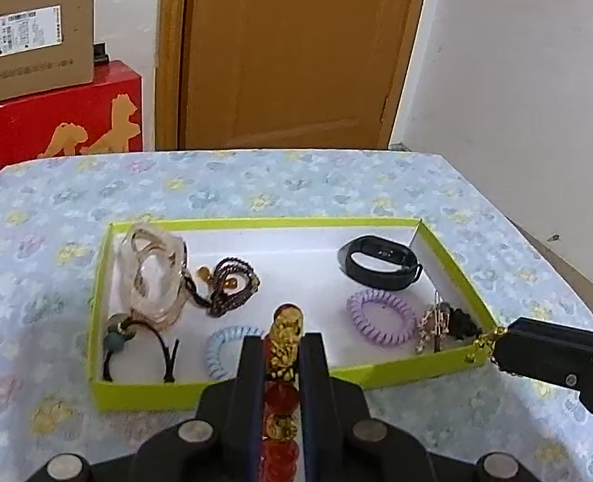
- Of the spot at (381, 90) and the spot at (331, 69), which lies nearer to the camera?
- the spot at (331, 69)
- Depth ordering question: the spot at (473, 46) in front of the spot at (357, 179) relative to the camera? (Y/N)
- N
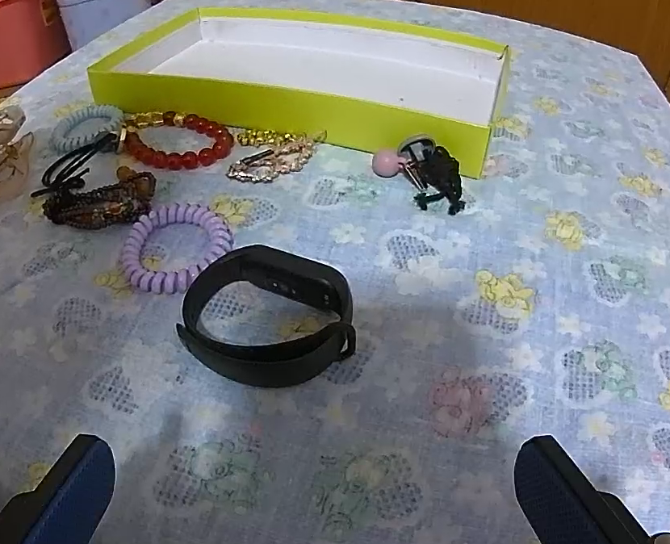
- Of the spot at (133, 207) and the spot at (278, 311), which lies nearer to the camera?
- the spot at (278, 311)
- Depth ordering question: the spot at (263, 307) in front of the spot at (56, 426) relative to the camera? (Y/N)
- N
